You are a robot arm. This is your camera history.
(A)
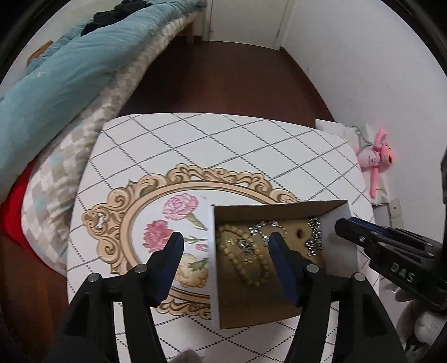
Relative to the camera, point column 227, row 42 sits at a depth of 1474 mm.
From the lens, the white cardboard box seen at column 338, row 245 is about 191 mm away.
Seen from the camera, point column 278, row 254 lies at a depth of 97 mm.
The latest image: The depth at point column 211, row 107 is 944 mm.
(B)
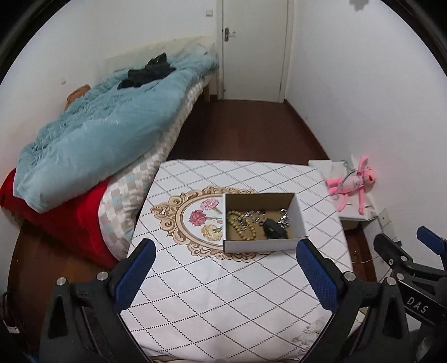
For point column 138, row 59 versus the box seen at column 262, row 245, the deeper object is point column 138, row 59.
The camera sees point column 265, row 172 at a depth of 549 mm.
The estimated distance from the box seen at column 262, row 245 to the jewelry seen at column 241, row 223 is 93 mm.
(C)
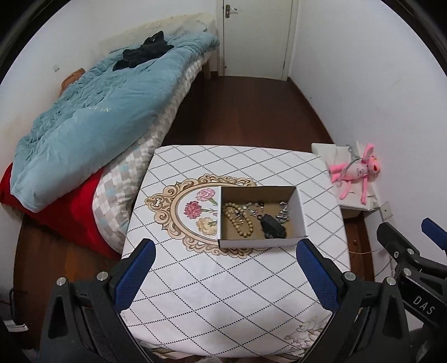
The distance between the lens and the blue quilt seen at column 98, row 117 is 387 mm.
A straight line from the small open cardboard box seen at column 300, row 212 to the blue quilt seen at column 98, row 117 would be 617 mm long.
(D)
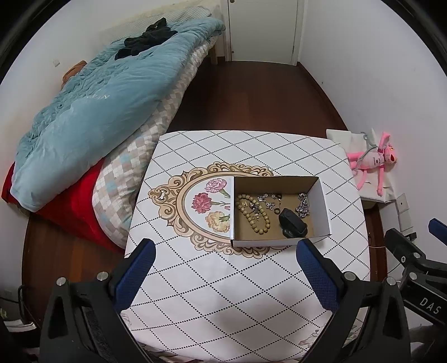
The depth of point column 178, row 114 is 1231 mm.
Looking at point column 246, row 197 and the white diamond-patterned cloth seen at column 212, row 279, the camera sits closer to the white diamond-patterned cloth seen at column 212, row 279.
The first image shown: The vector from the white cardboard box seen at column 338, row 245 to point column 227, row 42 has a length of 2224 mm.
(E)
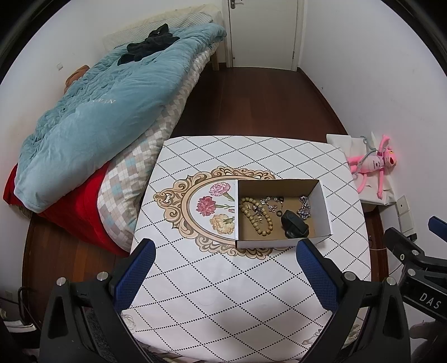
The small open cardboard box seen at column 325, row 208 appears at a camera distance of 291 mm.
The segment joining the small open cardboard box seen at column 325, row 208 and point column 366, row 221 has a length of 792 mm.
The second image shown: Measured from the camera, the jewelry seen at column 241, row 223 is 421 mm away.
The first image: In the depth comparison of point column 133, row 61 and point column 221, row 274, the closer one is point column 221, row 274.
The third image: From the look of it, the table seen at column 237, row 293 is 311 mm from the camera.
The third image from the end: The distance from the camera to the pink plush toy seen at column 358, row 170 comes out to 711 mm.
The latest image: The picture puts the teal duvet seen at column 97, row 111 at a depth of 357 mm.
